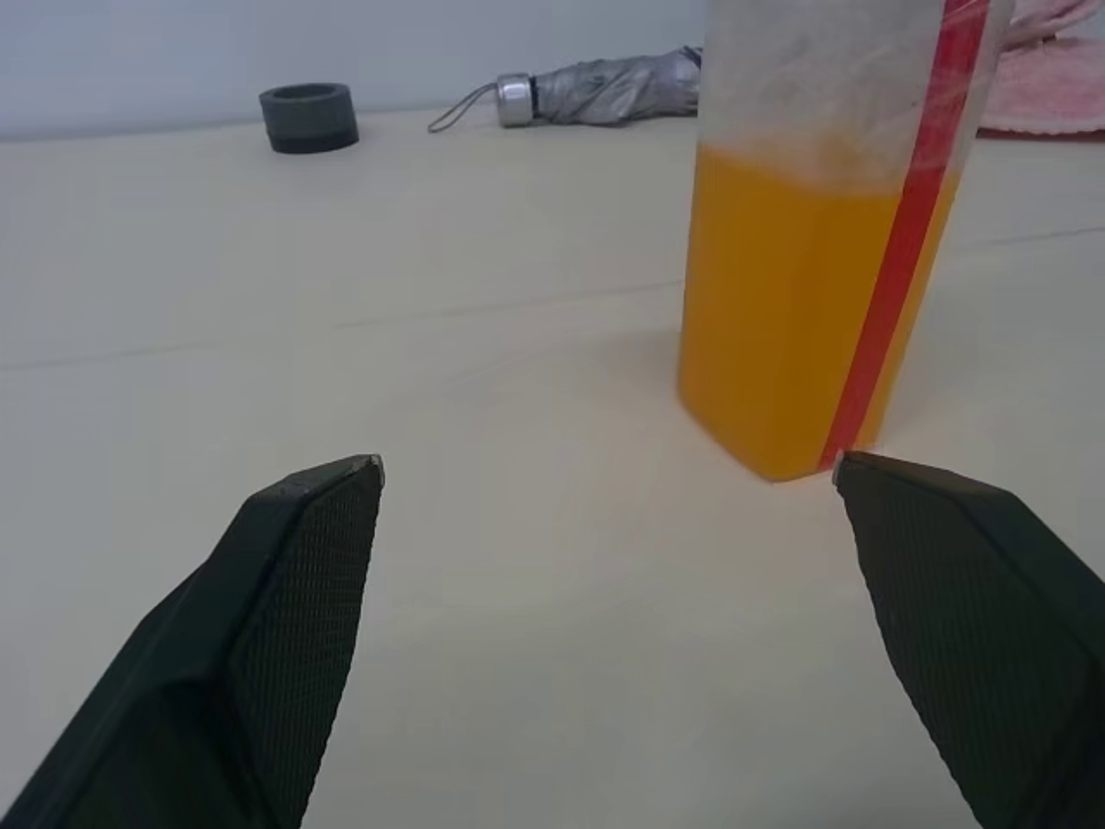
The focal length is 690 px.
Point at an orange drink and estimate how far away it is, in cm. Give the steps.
Location: (777, 311)
Edges: (690, 225), (940, 244)
Apparent size = √((940 - 690)² + (244 - 225)²) = 251 px
Actual size ≈ 6.2 cm
Depth = focal length · actual size / apparent size = 690 · 6.2 / 251 = 17.0 cm
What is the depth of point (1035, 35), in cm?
50.6
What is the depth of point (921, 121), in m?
0.14
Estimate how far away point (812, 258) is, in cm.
15.9
